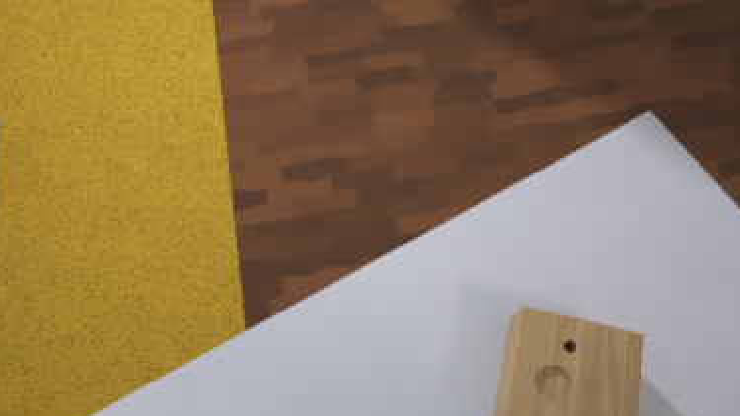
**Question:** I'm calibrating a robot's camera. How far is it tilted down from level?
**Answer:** 66°.

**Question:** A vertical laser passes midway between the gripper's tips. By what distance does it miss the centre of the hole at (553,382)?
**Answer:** 0.12m.

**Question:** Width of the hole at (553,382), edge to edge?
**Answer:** 0.02m.

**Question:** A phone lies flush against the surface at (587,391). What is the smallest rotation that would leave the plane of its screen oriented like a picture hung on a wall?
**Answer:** 90°.

